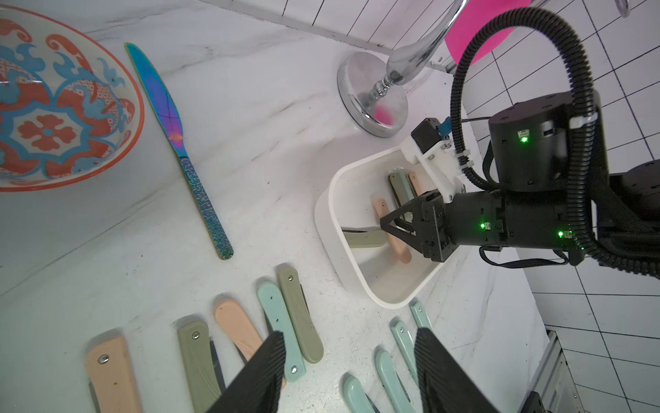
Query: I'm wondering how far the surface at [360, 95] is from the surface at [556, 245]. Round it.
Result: Approximately 31 centimetres
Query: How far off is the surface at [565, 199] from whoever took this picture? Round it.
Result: Approximately 18 centimetres
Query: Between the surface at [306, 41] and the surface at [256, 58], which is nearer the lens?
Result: The surface at [256, 58]
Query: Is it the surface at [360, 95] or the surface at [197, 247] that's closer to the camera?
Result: The surface at [197, 247]
